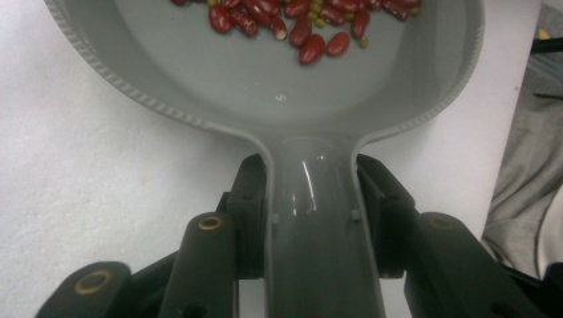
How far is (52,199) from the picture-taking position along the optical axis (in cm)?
10.2

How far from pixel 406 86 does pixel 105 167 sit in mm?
126

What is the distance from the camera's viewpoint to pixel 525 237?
0.267 metres

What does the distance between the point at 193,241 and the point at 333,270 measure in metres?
0.033

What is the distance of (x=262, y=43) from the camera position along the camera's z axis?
5.08 inches

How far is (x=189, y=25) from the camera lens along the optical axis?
0.123m

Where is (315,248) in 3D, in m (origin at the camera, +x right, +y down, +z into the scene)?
(0.008, 0.022, 0.071)

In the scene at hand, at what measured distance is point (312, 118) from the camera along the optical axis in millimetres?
116

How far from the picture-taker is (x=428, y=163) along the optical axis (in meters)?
0.138

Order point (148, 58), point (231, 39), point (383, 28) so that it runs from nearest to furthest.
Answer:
point (148, 58), point (231, 39), point (383, 28)

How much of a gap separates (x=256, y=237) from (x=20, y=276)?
3.34 inches

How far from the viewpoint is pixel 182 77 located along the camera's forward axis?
0.349ft

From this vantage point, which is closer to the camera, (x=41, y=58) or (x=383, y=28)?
(x=41, y=58)

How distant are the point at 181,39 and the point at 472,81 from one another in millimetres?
154

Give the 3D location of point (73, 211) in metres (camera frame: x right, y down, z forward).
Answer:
(-0.075, 0.019, 0.102)

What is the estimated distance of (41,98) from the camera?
112mm

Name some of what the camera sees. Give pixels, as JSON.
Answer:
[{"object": "pan handle", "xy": [312, 219]}]

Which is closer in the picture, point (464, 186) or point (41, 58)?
point (41, 58)
